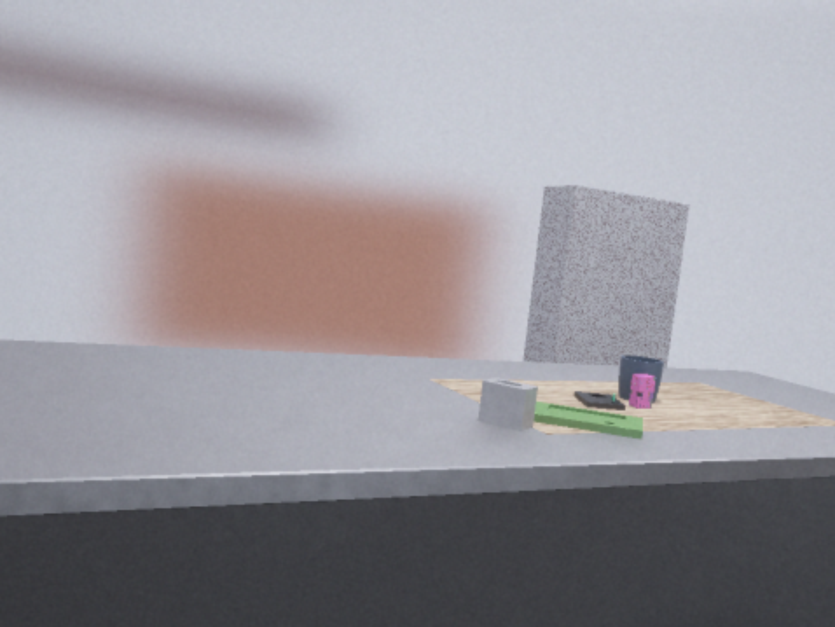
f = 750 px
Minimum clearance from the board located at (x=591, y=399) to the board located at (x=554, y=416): 7.1 cm
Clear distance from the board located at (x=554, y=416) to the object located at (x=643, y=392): 12.3 cm
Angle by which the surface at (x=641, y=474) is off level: 90 degrees
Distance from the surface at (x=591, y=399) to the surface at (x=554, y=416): 18.5 cm
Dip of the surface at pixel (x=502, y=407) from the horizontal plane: 90 degrees
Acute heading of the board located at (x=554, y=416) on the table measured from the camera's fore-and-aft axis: 74 degrees
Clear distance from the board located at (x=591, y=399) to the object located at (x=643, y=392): 2.0 cm
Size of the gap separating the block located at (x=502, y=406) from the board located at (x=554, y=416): 1.8 cm
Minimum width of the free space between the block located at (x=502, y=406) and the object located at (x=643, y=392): 27.0 cm
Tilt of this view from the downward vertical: 85 degrees
